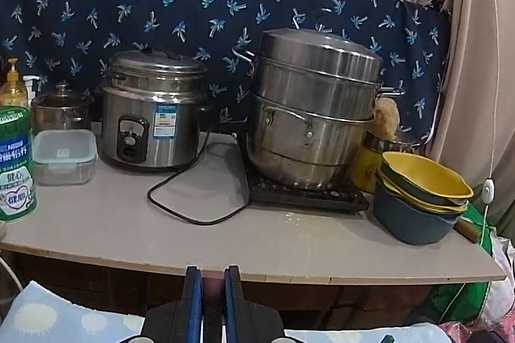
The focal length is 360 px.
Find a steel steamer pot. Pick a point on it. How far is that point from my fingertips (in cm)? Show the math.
Where the fingertips would meet: pixel (211, 276), depth ≈ 13.1 cm
Steel steamer pot: pixel (317, 83), depth ≈ 65.9 cm
Ahead = object depth − fingertip depth = 65.9 − 13.1 = 52.8 cm
Right of the fingertips ≈ 20.2 cm
Down from the fingertips ≈ -22.6 cm
Straight-line distance = √(ahead² + right² + down²) = √(52.8² + 20.2² + (-22.6)²) = 60.9 cm
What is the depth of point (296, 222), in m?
0.733
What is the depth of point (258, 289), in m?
0.709
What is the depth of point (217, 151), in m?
1.019
